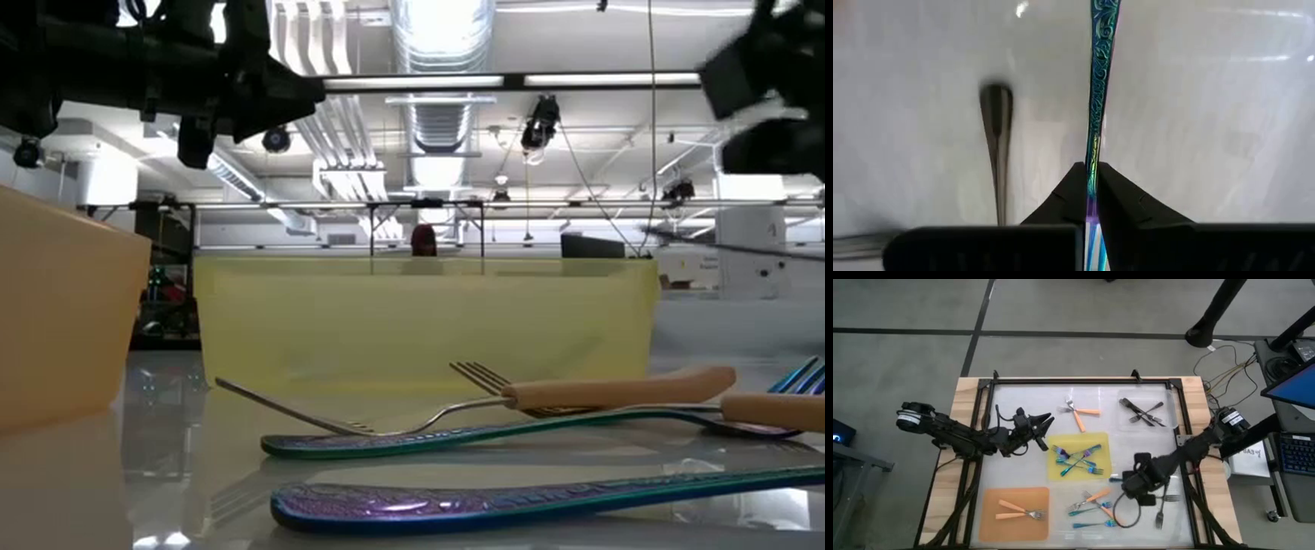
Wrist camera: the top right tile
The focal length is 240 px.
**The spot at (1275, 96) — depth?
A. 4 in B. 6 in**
B

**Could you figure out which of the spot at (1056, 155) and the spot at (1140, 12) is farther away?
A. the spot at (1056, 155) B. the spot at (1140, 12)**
A

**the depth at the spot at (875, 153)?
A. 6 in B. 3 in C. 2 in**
A

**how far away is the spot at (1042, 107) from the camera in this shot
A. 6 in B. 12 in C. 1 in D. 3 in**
A

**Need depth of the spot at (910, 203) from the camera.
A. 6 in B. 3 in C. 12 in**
A

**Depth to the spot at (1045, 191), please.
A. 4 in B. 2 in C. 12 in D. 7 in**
D

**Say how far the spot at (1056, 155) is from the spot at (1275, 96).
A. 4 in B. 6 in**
B

